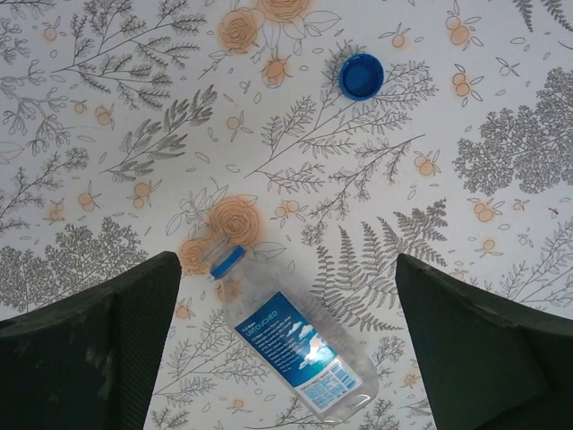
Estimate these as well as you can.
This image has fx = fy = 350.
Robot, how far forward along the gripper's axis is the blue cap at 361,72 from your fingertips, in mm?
155 mm.
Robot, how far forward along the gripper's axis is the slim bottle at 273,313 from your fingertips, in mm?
18 mm.
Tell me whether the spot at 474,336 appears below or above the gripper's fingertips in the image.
Below.
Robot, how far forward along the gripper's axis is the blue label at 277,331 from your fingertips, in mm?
10 mm.
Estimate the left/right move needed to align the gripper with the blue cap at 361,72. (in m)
Right 0.052 m.
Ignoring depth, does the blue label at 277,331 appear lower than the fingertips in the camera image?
Yes.
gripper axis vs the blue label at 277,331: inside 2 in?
No.
